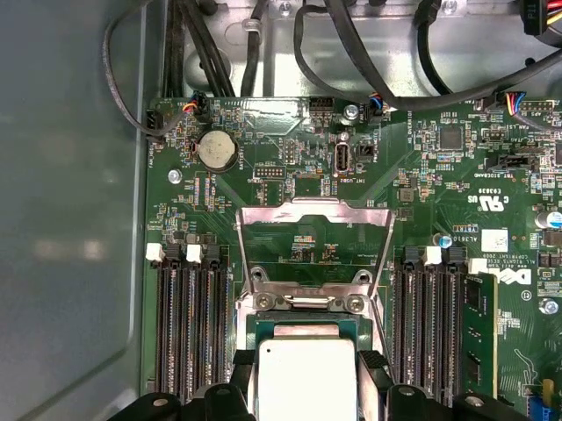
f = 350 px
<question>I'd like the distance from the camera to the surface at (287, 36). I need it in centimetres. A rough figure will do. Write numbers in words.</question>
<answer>twenty centimetres</answer>
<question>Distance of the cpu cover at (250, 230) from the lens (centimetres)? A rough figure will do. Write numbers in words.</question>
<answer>nineteen centimetres</answer>
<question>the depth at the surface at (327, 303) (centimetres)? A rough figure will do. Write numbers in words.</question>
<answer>seventeen centimetres</answer>
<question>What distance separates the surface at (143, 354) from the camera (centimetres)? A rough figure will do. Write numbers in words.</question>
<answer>nineteen centimetres</answer>
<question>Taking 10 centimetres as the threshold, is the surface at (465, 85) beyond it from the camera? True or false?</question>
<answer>true</answer>
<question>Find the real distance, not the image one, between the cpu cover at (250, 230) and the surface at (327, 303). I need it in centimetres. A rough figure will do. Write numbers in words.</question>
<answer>five centimetres</answer>
